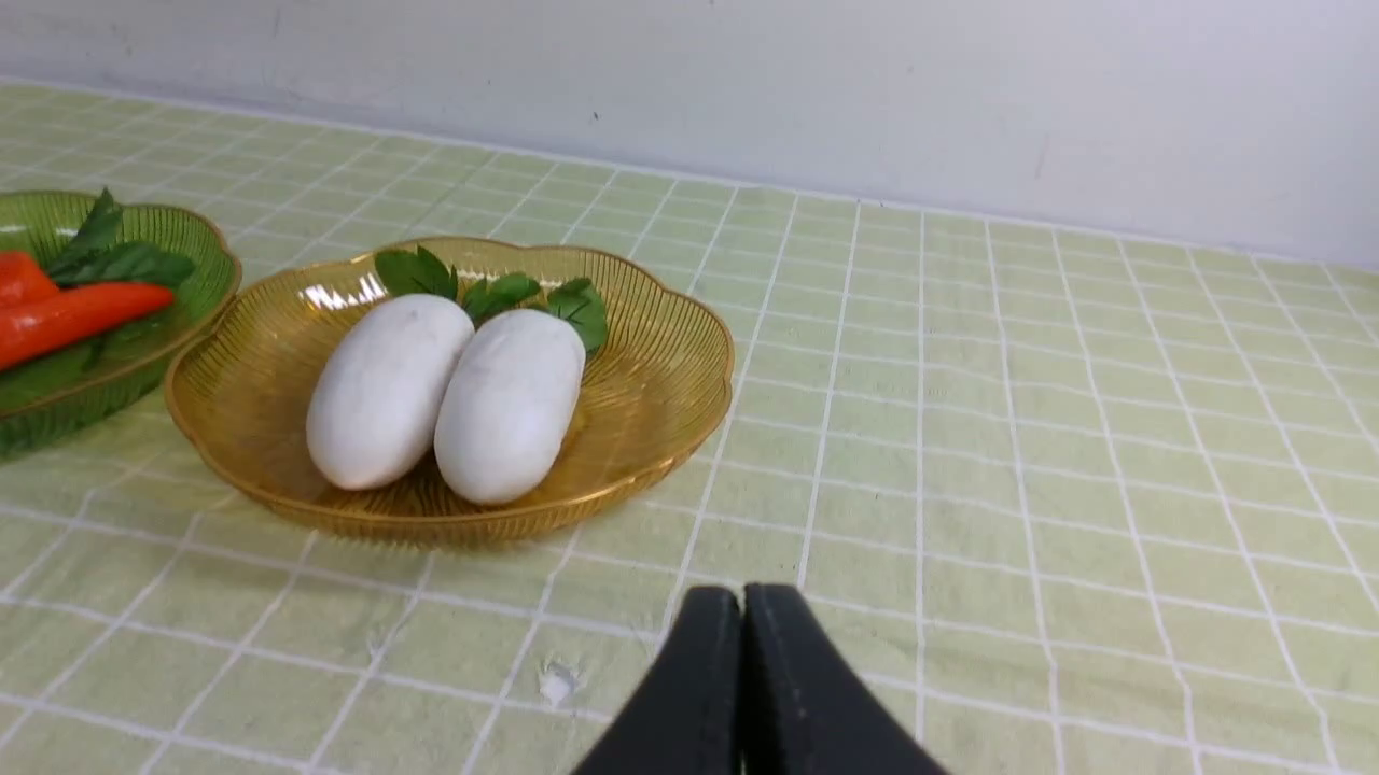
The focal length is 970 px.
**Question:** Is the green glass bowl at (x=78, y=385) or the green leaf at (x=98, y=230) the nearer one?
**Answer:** the green glass bowl

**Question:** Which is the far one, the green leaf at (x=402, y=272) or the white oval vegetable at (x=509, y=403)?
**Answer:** the green leaf

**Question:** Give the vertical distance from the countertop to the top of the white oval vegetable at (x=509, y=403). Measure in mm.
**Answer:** 54mm

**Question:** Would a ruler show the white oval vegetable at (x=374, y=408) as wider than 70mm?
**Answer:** nope

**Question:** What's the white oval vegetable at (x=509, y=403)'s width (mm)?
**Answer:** 53mm

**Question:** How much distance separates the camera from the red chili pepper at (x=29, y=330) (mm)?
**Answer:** 470mm

